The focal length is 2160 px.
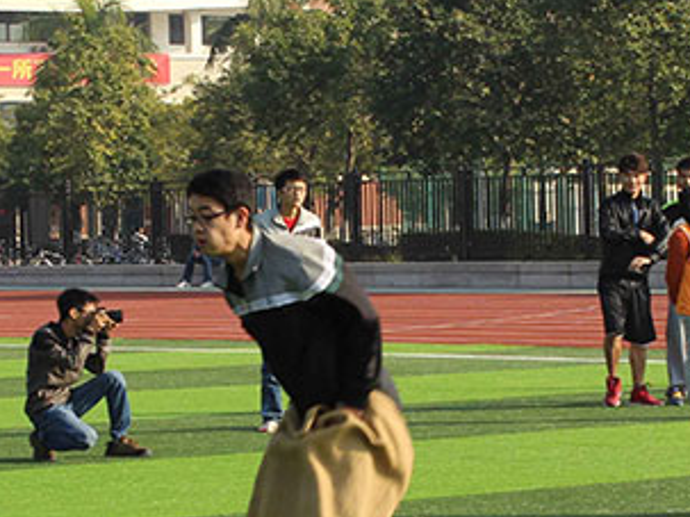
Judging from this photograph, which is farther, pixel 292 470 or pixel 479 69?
pixel 479 69

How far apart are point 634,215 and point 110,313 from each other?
461cm

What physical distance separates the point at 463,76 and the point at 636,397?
1003 inches

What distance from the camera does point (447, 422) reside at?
51.9 ft

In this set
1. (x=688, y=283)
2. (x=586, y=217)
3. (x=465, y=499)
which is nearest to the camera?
(x=465, y=499)

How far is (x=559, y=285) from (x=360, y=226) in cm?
565

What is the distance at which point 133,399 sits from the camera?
1845cm

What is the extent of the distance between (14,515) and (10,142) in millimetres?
51102

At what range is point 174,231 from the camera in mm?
43429

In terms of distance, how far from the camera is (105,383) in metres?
14.0

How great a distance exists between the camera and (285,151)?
178ft

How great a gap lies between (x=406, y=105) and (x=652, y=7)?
17.6 feet

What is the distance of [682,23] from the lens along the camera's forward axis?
3937 cm

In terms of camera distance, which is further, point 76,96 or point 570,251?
point 76,96

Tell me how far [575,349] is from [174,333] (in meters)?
7.01

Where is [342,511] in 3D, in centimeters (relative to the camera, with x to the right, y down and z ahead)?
(-1, 85, 724)

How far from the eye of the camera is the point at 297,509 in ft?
23.8

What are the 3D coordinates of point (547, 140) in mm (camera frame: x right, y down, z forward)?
(3891, -2274, 41344)

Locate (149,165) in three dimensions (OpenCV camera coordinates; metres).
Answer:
(-5.24, -2.50, 57.97)

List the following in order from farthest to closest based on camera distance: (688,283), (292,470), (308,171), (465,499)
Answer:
(308,171) → (688,283) → (465,499) → (292,470)

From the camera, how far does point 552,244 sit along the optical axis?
3823 cm

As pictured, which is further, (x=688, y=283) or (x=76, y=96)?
(x=76, y=96)

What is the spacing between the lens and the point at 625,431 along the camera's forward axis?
1471 centimetres
